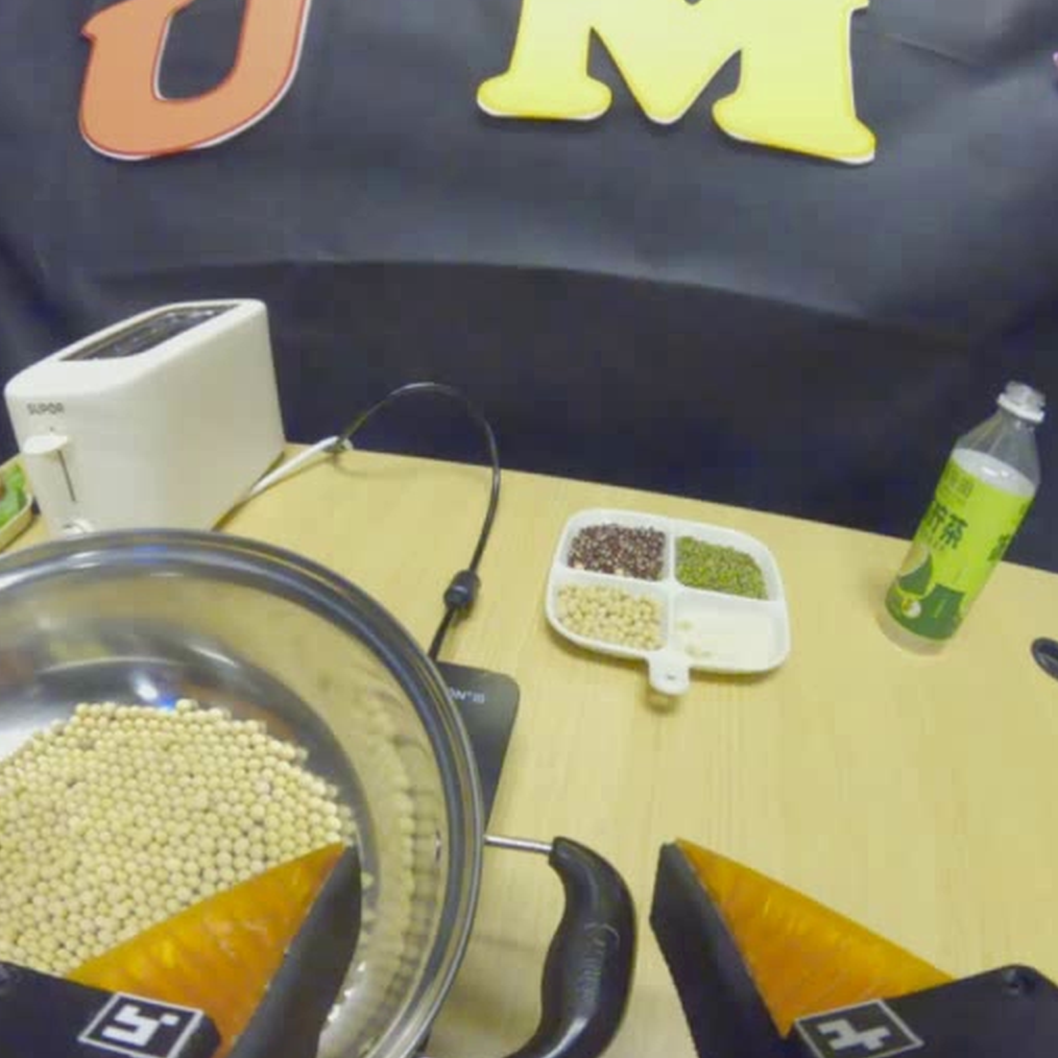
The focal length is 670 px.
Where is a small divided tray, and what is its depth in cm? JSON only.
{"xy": [718, 629], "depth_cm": 40.1}
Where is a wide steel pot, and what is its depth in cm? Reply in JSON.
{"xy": [134, 618], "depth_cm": 24.0}
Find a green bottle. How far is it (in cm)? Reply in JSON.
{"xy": [988, 483], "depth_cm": 32.7}
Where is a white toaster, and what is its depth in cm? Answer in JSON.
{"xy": [142, 410], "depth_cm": 34.5}
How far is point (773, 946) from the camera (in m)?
0.098
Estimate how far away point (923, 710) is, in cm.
36.7
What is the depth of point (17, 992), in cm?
6.1
